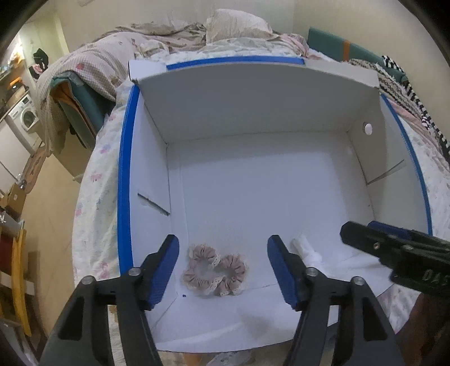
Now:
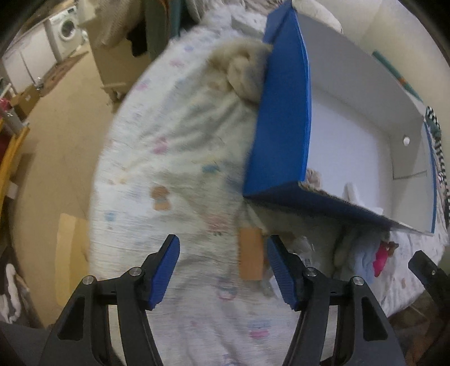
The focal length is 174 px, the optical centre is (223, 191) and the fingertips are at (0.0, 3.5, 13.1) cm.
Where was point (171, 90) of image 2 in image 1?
[96, 213]
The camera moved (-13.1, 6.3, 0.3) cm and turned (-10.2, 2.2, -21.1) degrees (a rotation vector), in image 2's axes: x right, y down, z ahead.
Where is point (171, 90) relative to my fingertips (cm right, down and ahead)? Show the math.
Same point in image 1: (96, 213)
Lens distortion: too large to triangulate
Depth ≈ 21.0 cm
Right of the camera ≈ -7.4 cm
Down from the camera ≈ -14.4 cm
Offset = (right, down, depth) - fingertips = (-7.4, -14.4, 21.0) - (0.0, 3.5, 13.1) = (-7.4, -17.9, 7.9) cm
Between the fingers? no
